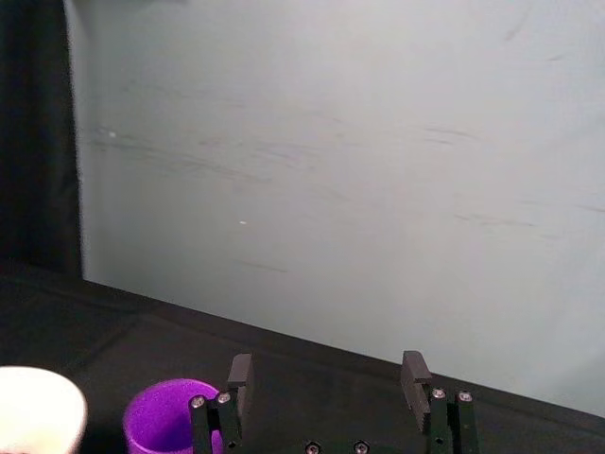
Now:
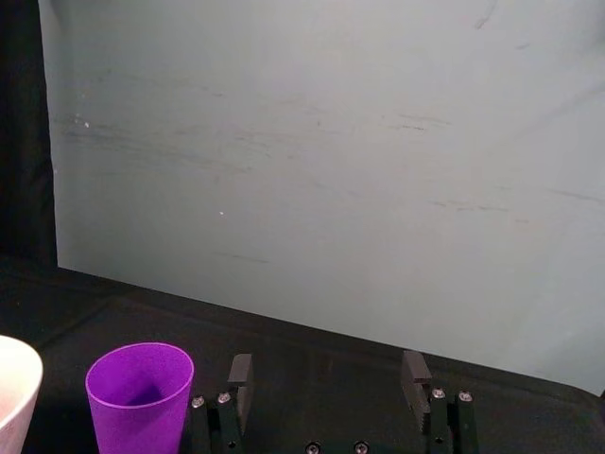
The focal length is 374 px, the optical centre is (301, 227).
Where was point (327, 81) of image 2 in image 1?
[350, 94]
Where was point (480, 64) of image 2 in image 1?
[508, 77]
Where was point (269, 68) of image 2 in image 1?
[292, 80]
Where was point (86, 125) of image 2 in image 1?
[112, 135]
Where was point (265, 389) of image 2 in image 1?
[289, 416]
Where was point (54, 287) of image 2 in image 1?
[84, 303]
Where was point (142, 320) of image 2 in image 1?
[168, 339]
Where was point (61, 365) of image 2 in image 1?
[94, 388]
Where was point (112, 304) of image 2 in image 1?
[139, 322]
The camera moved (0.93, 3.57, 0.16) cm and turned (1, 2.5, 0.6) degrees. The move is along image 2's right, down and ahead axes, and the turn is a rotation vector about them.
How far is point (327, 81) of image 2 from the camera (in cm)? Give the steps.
In image 1: (350, 94)
Lens distortion: small
With the camera's turn undone = (350, 94) rotated by (-1, -2.5, -0.6) degrees = (332, 101)
Shift in y = 101 − 81 = 20 px
Pixels from centre = 101 − 227 = -126 px
Depth = (focal length × move down − pixels from centre × move ahead) ÷ shift = (374 × 3.57 − (-126) × 0.16) ÷ 20 = (1335.18 − (-20.16)) ÷ 20 = 1355.34 ÷ 20 = 67.8 cm
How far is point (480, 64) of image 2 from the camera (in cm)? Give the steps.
In image 1: (508, 77)
Lens distortion: small
With the camera's turn undone = (508, 77) rotated by (-1, -2.5, -0.6) degrees = (484, 86)
Shift in y = 86 − 64 = 22 px
Pixels from centre = 86 − 227 = -141 px
Depth = (focal length × move down − pixels from centre × move ahead) ÷ shift = (374 × 3.57 − (-141) × 0.16) ÷ 22 = (1335.18 − (-22.56)) ÷ 22 = 1357.74 ÷ 22 = 61.7 cm
